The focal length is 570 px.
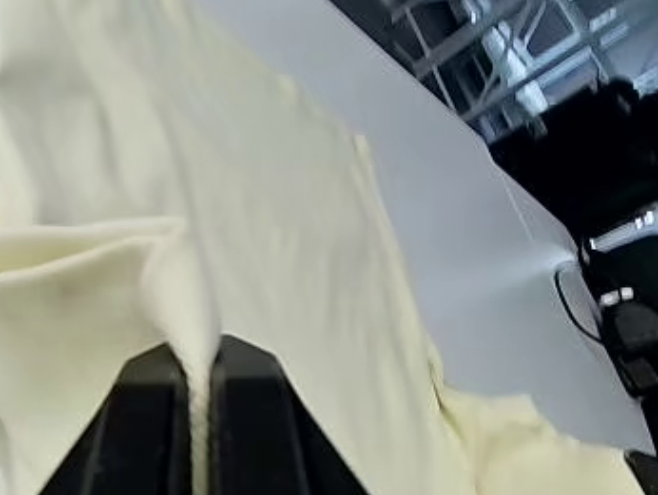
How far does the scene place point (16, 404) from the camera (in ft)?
0.390

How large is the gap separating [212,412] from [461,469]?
0.904 feet

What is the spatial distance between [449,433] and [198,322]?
27.8cm

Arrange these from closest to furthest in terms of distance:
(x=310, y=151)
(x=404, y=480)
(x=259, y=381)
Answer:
(x=259, y=381), (x=404, y=480), (x=310, y=151)

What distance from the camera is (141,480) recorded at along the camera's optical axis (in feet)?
0.192

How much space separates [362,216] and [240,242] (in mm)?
161

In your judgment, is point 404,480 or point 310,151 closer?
point 404,480

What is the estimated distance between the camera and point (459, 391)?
0.386 meters

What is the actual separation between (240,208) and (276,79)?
162mm

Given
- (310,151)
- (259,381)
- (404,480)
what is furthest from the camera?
(310,151)

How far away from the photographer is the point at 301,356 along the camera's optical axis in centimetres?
26.6

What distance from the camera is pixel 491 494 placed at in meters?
0.307

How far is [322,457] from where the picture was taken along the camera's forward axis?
0.217ft

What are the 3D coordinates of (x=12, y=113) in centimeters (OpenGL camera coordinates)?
(-11.1, 4.7, -19.9)

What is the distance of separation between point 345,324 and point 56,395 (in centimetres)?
21.1

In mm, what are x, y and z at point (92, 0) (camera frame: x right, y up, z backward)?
(-109, 112, -275)

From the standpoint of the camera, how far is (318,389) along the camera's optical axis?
26.2 centimetres

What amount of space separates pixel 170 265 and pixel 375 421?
0.211 m

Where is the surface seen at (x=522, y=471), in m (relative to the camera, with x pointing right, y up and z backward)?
(0.105, -0.122, -0.316)

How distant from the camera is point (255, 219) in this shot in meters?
0.298

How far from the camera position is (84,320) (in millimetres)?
105

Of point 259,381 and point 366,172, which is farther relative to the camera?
point 366,172
